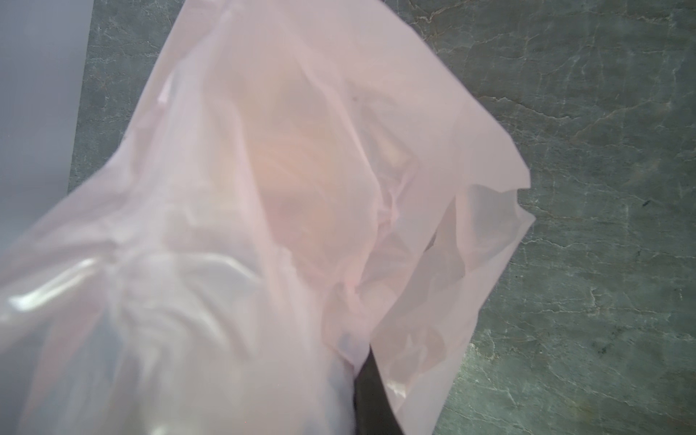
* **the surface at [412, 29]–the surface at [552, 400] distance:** 338mm
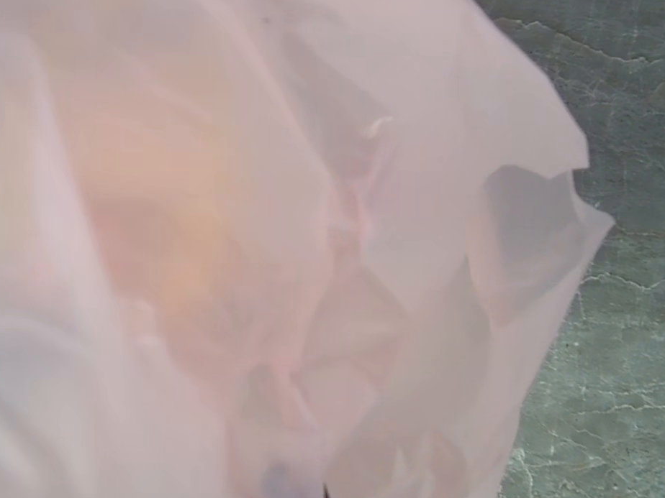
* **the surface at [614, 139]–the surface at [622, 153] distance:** 7mm
